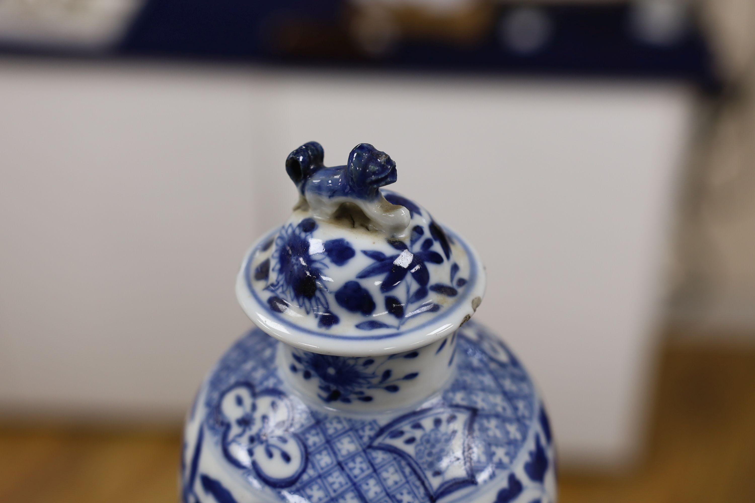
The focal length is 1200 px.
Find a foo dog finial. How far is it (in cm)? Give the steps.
Position in the image: (347, 185)
Edges: (287, 158), (409, 213)
Apparent size = √((409 - 287)² + (213 - 158)²) = 134 px
Real size ≈ 4.7 cm
Distance from the camera = focal length × real size / apparent size = 1200 × 4.7 / 134 = 42.1 cm
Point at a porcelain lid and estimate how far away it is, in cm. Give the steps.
Position in the image: (359, 264)
Edges: (261, 239), (481, 295)
Apparent size = √((481 - 261)² + (295 - 239)²) = 227 px
Real size ≈ 8.1 cm
Distance from the camera = focal length × real size / apparent size = 1200 × 8.1 / 227 = 42.8 cm
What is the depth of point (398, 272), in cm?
43.0
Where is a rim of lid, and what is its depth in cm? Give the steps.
Position in the image: (362, 341)
Edges: (249, 316), (476, 309)
Apparent size = √((476 - 249)² + (316 - 309)²) = 227 px
Real size ≈ 8.0 cm
Distance from the camera = focal length × real size / apparent size = 1200 × 8.0 / 227 = 42.3 cm
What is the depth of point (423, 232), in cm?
44.2
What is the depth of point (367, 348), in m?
0.419
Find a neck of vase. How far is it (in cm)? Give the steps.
Position in the image: (370, 377)
Edges: (285, 380), (453, 372)
Apparent size = √((453 - 285)² + (380 - 372)²) = 168 px
Real size ≈ 6.4 cm
Distance from the camera = focal length × real size / apparent size = 1200 × 6.4 / 168 = 45.7 cm
